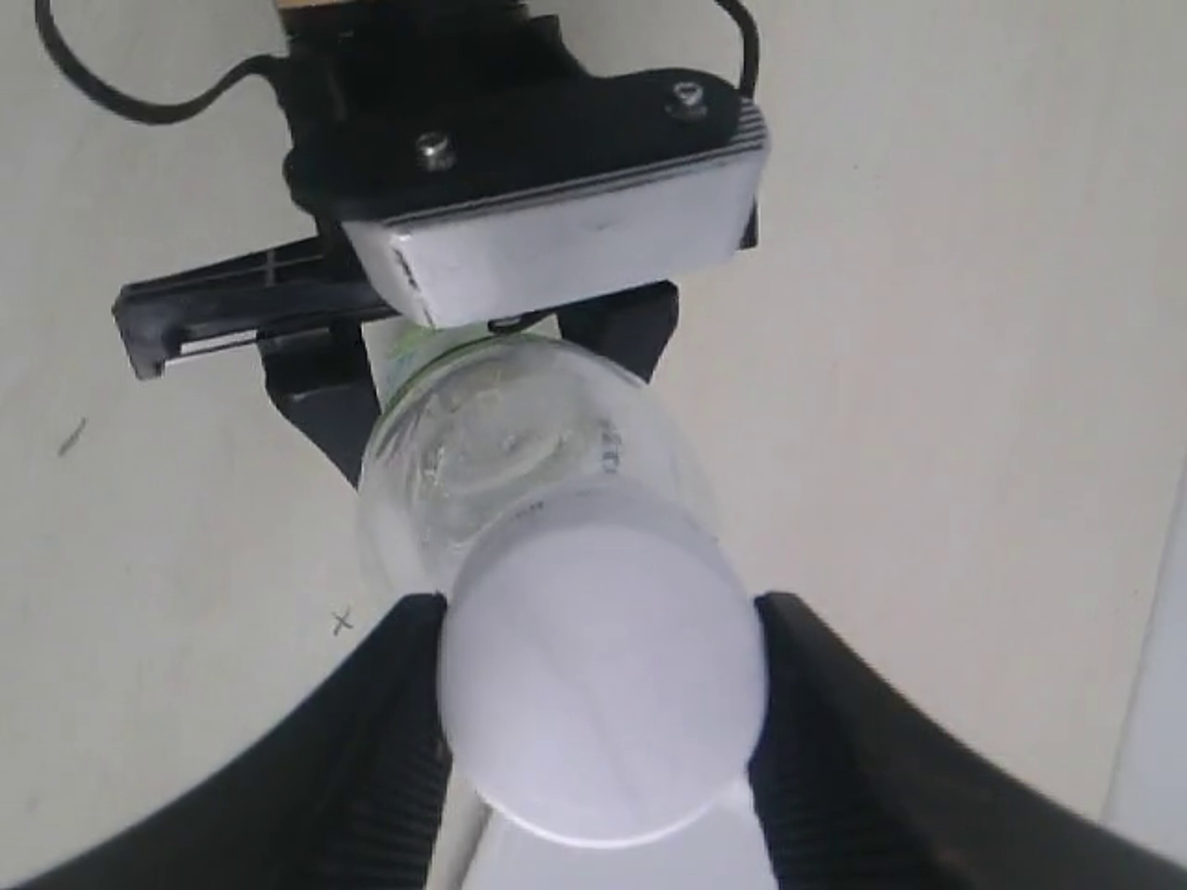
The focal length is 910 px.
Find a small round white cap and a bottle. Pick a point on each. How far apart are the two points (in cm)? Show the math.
Small round white cap: at (603, 662), depth: about 9.7 cm
Bottle: at (579, 622), depth: about 9.7 cm
Gap in the image plane: about 0.5 cm
Depth gap = 9.7 - 9.7 = 0.0 cm
Total distance = sqrt(gap in the image plane^2 + depth gap^2) = sqrt(0.5^2 + 0.0^2) = 0.5 cm
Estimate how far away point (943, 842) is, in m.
0.065
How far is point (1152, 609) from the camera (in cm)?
45.8
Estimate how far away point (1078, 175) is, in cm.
43.6
